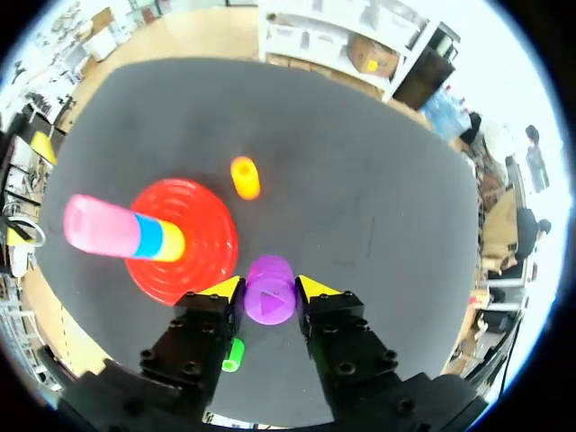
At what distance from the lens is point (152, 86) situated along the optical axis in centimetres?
29.0

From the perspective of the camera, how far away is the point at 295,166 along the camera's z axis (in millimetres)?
264

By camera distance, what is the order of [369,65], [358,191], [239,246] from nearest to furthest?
[239,246] < [358,191] < [369,65]

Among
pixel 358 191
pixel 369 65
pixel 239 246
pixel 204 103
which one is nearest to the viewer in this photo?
pixel 239 246

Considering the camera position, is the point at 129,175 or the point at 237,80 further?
the point at 237,80

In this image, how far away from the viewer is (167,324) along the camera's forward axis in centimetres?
20.6

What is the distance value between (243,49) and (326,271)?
6.110 feet

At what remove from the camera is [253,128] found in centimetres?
27.4

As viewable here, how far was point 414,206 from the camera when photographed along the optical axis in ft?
0.86

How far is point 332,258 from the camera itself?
0.789 ft

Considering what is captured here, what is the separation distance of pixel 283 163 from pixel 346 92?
212 mm

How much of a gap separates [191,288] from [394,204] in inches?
12.39

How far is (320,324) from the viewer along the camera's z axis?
69 millimetres

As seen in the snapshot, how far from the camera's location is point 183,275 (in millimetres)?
207

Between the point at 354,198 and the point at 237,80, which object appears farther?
the point at 237,80

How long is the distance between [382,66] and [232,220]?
5.091 feet

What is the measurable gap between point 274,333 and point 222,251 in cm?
12.9

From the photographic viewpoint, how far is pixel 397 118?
29.8 cm

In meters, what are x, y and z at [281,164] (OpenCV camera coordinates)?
(0.006, -0.065, 0.264)

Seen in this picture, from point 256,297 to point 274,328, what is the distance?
0.556ft

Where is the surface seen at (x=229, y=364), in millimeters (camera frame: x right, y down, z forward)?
(-53, 175, 157)

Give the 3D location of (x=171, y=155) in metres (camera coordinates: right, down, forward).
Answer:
(-0.166, -0.087, 0.260)

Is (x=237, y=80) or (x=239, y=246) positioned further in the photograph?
(x=237, y=80)
